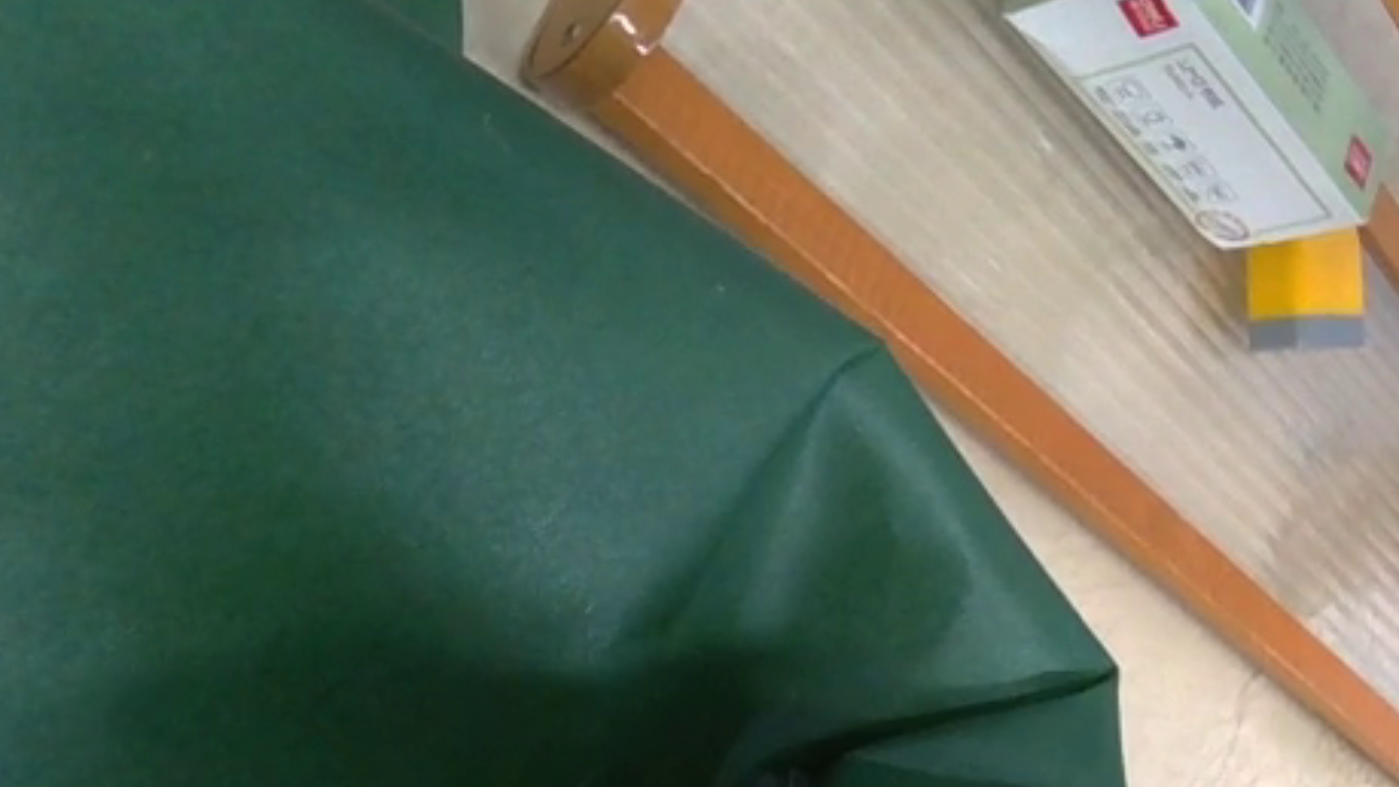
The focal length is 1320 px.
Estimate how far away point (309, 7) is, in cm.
13.1
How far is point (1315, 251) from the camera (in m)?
0.430
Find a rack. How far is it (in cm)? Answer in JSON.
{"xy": [1351, 501], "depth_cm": 51.0}
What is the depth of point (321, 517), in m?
0.138
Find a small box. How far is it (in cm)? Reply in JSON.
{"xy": [1153, 7], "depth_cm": 32.8}
